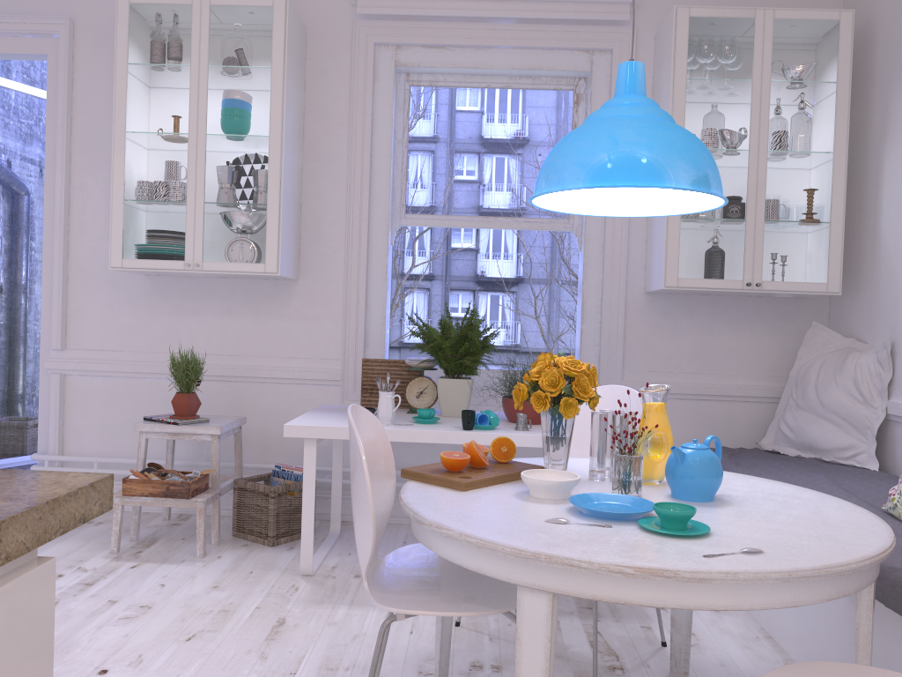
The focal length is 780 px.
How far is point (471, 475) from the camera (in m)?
2.12
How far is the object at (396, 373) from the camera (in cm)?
377.6
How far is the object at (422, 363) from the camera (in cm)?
367.2
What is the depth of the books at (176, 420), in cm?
366.3
